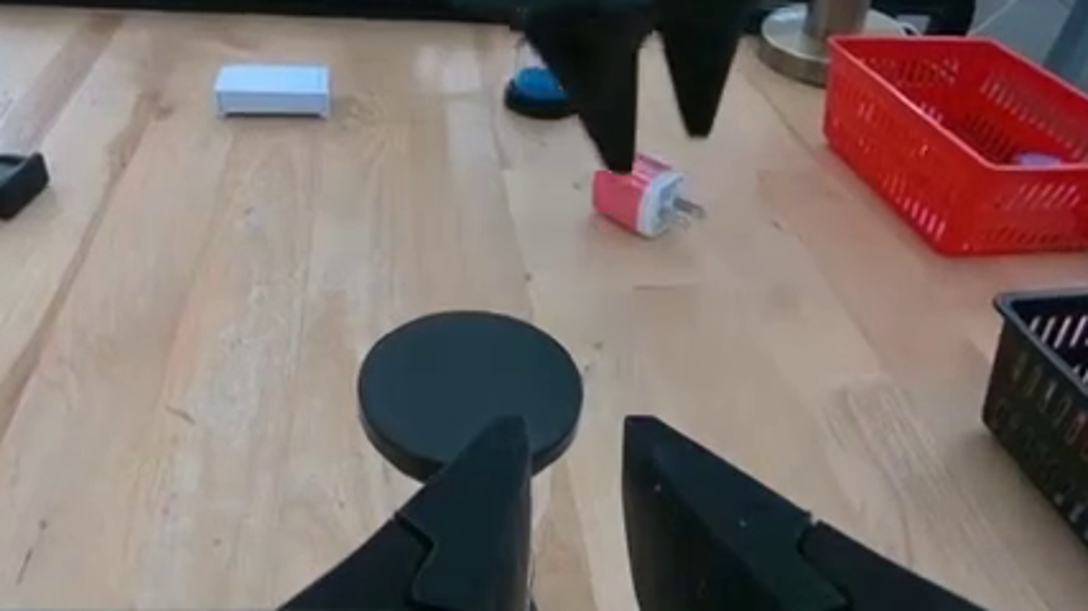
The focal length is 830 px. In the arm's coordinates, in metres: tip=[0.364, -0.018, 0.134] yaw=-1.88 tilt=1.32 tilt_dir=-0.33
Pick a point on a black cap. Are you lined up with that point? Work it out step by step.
Black cap: pixel (472, 393)
Spot straight below the gripper: below the image
Error right in the image ≈ -0.013 m
Error up in the image ≈ 0.046 m
Image right, in the arm's axes = (cos(yaw), sin(yaw)) = (cos(-1.88), sin(-1.88)) = (-0.304, -0.953)
Image up, in the arm's axes = (-sin(yaw), cos(yaw)) = (0.953, -0.304)
Move = error right × image right + error up × image up = -0.013 × (-0.304, -0.953) + 0.046 × (0.953, -0.304) = (0.048, -0.002) m
New position = tip + move = (0.364, -0.018) + (0.048, -0.002) = (0.412, -0.020) m
Length of the move = √(0.048² + (-0.002)²) = 0.048 m
Lined up (within 0.02 m)? 0.048 ≥ 0.02, so no
